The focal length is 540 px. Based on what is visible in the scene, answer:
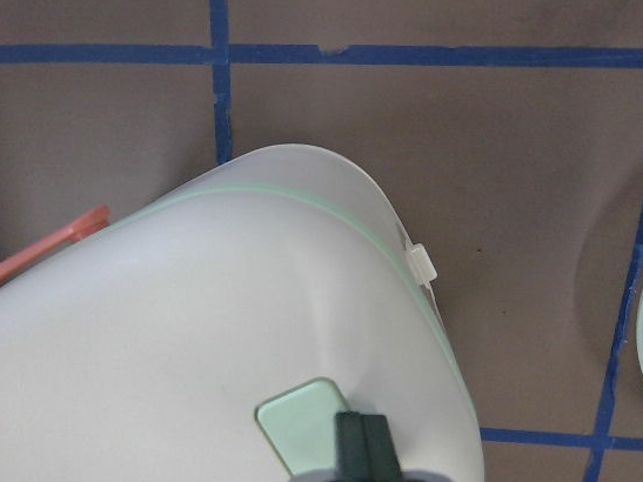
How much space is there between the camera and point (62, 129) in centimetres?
32.5

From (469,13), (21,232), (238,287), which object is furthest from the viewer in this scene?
(21,232)

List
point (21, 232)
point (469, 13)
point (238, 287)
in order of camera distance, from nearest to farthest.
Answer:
1. point (238, 287)
2. point (469, 13)
3. point (21, 232)

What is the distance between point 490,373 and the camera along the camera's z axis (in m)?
0.35

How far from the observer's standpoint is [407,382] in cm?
15.7

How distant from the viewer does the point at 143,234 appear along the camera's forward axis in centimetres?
15.9

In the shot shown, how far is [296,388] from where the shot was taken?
0.15m

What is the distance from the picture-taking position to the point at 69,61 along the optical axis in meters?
0.31

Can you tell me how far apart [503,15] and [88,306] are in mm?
246

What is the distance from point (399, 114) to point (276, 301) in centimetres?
18.6

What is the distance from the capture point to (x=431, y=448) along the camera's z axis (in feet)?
0.54

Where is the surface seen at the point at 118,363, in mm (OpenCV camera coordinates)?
(-57, 35, 153)

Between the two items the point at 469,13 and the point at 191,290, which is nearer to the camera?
the point at 191,290

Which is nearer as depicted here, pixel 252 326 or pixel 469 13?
pixel 252 326

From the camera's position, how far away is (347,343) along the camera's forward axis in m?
0.15

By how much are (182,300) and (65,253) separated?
0.163ft

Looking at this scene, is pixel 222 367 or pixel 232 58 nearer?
pixel 222 367

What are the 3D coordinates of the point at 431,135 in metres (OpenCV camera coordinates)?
(0.062, -0.059, 0.305)

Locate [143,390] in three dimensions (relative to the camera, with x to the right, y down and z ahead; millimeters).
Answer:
(-50, 43, 154)

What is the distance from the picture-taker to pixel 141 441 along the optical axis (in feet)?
0.52

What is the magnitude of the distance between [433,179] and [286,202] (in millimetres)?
171

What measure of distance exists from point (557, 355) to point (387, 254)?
0.22 m

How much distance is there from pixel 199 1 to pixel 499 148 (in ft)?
0.60
